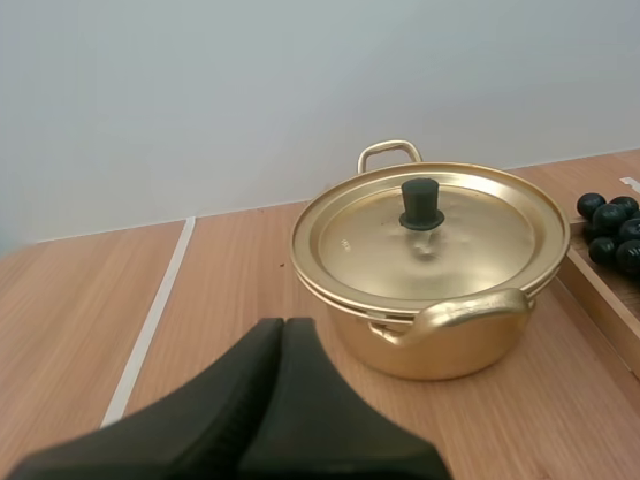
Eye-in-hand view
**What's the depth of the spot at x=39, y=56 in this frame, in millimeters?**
About 412 mm.

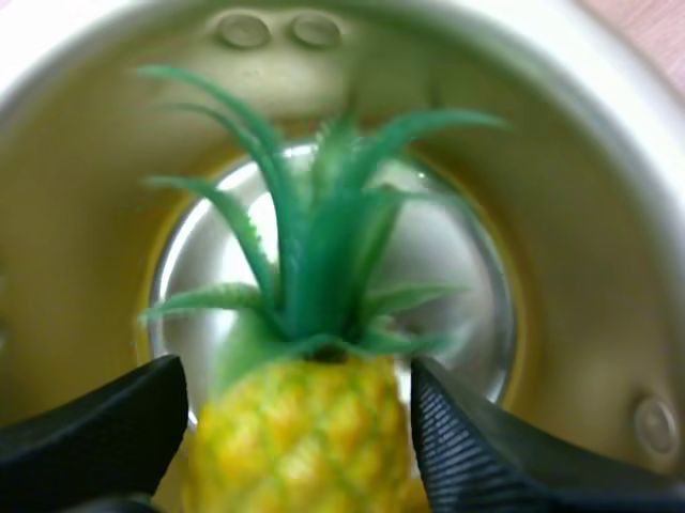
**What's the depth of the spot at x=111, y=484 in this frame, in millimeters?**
About 80 mm.

